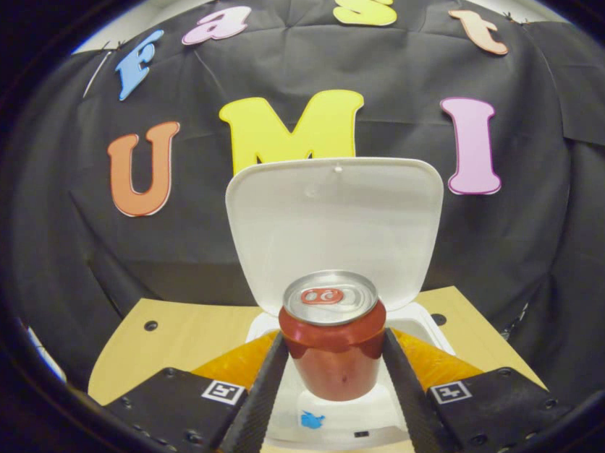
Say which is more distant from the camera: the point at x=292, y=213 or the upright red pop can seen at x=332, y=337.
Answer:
the point at x=292, y=213
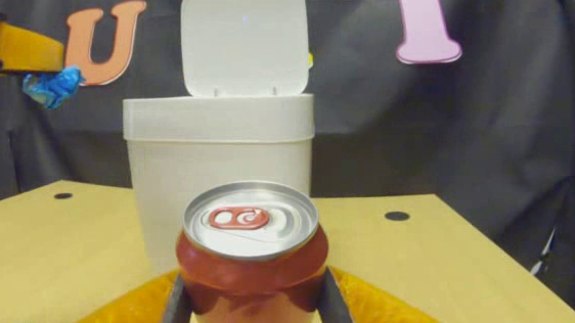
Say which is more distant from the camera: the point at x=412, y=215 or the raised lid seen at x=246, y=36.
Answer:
the point at x=412, y=215
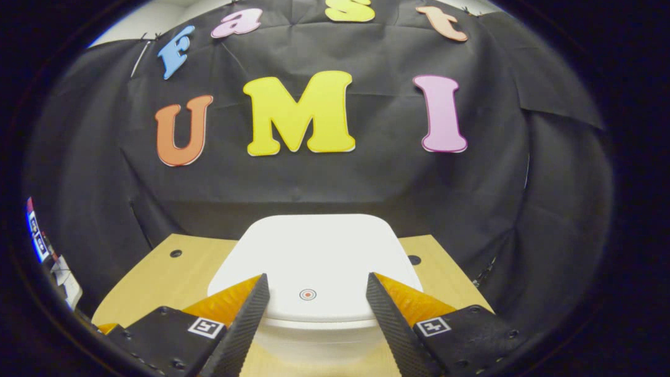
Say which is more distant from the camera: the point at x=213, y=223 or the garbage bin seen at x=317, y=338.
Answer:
the point at x=213, y=223
